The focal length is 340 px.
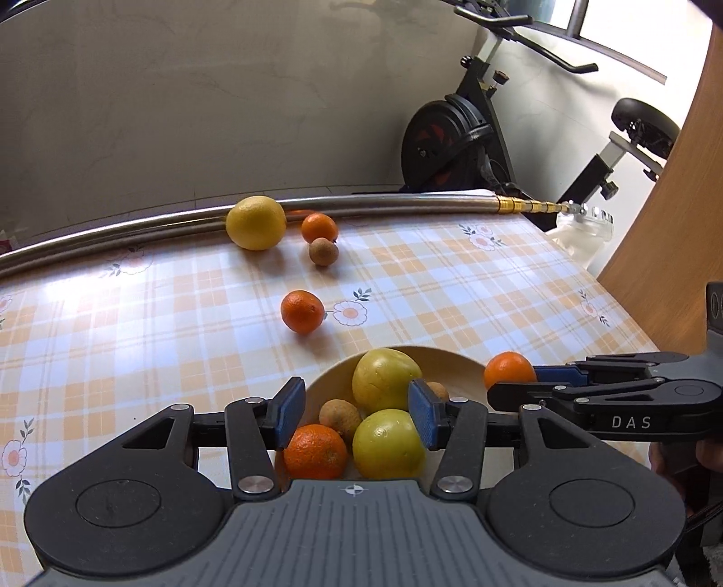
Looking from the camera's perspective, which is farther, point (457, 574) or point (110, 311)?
point (110, 311)

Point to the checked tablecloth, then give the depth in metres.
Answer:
(158, 316), 0.257 metres

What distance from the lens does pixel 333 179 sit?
4.845 ft

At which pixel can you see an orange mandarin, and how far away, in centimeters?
[315,452], 17.3 centimeters

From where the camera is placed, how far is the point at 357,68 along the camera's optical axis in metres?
1.119

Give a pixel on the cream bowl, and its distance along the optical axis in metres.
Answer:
[457,361], 0.249 metres

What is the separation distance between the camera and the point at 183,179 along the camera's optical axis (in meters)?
1.171

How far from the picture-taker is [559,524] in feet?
0.134

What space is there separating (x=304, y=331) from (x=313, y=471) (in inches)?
4.71

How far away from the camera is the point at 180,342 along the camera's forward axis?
0.245 meters

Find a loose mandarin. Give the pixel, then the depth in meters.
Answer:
(302, 312), 0.259 meters

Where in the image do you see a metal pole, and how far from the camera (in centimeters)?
(384, 201), 42.1 centimeters

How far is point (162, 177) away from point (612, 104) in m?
1.667

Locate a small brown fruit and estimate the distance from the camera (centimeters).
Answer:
(340,418), 20.0 centimeters

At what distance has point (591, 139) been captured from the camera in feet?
2.770

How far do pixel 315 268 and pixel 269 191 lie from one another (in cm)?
118.2

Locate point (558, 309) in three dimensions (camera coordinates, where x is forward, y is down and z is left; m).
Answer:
(0.362, 0.005, -0.250)

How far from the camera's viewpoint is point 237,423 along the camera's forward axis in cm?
8.7

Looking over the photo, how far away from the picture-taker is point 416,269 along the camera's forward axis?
36.1 centimetres

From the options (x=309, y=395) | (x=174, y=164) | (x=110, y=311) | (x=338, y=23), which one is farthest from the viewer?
(x=174, y=164)

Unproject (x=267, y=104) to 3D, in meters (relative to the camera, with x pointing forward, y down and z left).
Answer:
(1.099, -0.763, 0.334)

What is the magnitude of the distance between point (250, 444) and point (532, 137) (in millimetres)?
1412
